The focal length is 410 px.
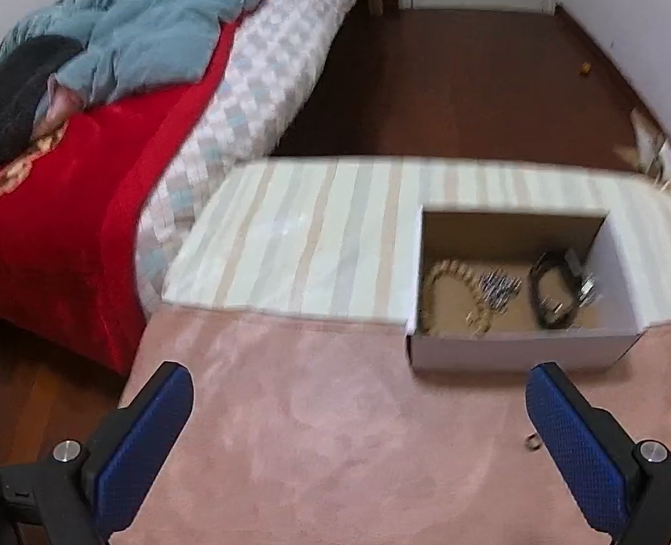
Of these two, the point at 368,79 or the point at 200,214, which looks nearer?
the point at 200,214

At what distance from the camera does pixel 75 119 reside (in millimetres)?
634

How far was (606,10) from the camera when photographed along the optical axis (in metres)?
1.20

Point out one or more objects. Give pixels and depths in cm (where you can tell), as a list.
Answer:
- white cardboard box [519, 352]: 27.5 cm
- pink cloth [354, 492]: 27.7 cm
- bed [89, 168]: 49.4 cm
- black bracelet [550, 290]
- wooden bead bracelet [449, 286]
- striped cloth [327, 235]: 43.0 cm

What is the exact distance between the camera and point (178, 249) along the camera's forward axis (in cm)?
45.7

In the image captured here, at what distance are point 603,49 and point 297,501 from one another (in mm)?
2011

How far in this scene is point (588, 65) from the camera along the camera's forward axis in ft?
4.59

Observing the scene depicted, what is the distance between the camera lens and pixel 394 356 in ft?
1.11

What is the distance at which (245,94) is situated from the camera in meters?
0.62

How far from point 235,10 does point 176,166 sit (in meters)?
0.51

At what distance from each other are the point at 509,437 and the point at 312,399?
0.16 meters

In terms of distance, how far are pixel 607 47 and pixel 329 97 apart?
4.216ft

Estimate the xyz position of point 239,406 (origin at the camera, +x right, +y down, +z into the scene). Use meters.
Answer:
(-0.083, 0.116, 0.332)

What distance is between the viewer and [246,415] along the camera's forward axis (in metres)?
0.33

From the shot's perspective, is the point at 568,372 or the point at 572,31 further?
the point at 572,31

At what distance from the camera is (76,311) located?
523 mm

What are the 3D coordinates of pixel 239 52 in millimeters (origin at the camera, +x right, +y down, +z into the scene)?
(-194, -426, 695)

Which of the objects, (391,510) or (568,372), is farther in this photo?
(568,372)
